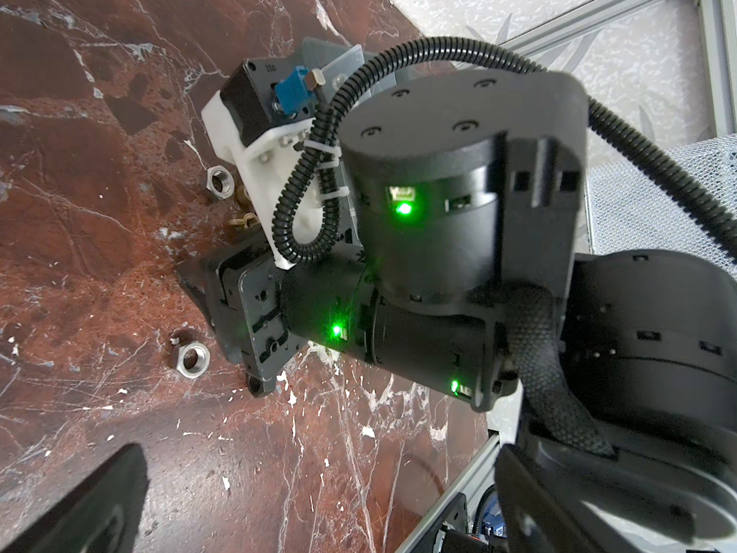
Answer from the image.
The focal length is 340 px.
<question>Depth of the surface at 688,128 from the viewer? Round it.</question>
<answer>61 centimetres</answer>
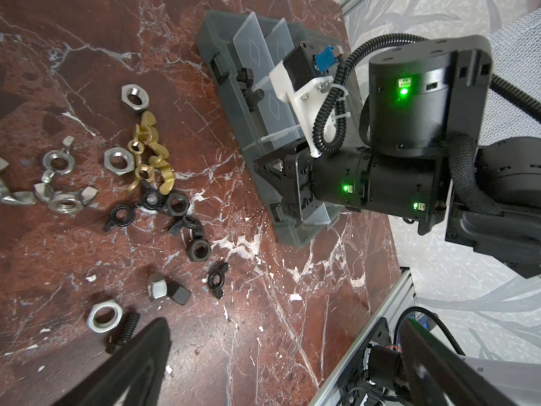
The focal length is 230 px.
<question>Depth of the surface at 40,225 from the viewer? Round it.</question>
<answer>20 centimetres</answer>
